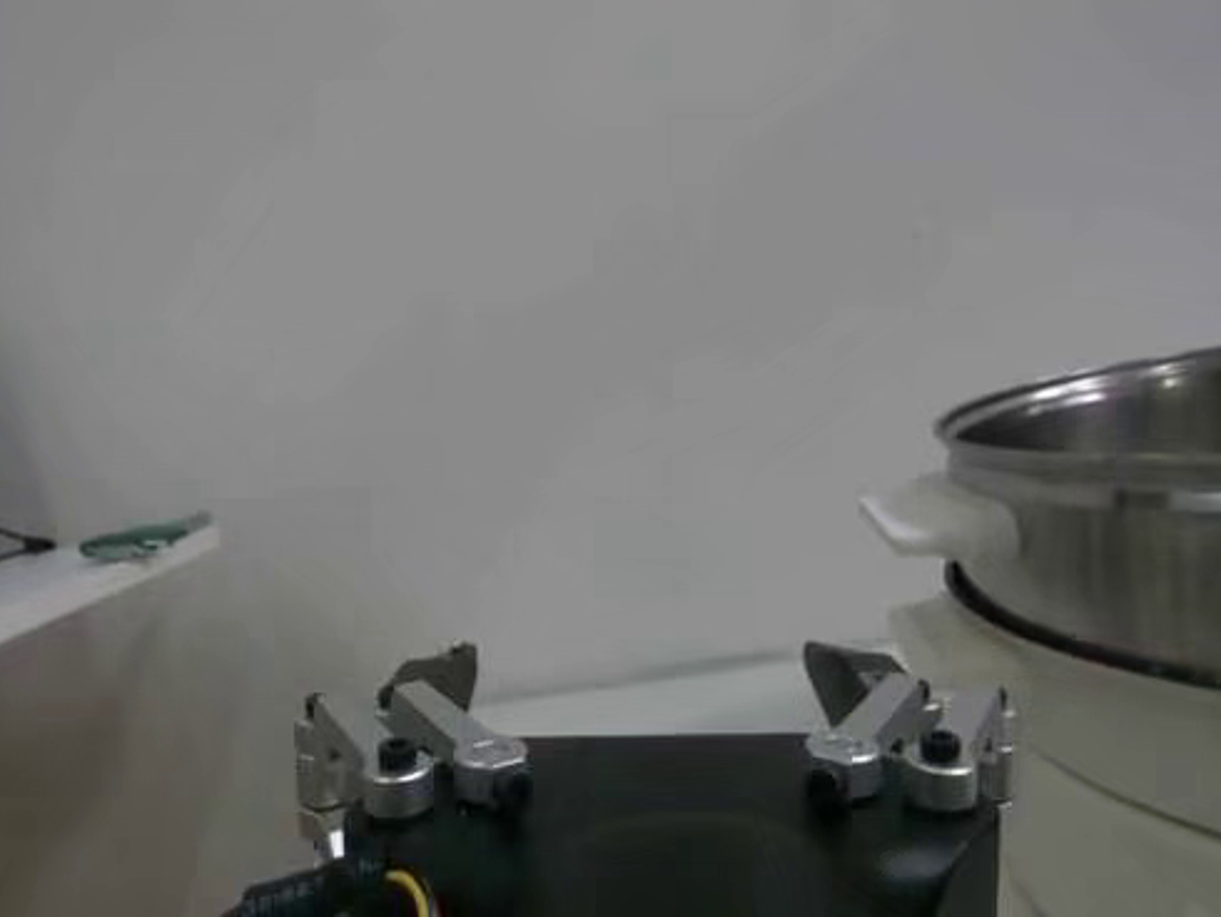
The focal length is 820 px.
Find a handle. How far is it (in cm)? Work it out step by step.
Pixel: (933, 517)
Endpoints: (868, 517), (1012, 517)
Apparent span = 1012 − 868 = 144 px
Physical span ≈ 5.9 cm
Depth = focal length × physical span ÷ apparent span = 820 × 5.9 ÷ 144 = 33.6 cm
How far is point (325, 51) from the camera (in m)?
0.660
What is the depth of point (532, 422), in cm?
68.9
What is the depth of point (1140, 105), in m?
0.606
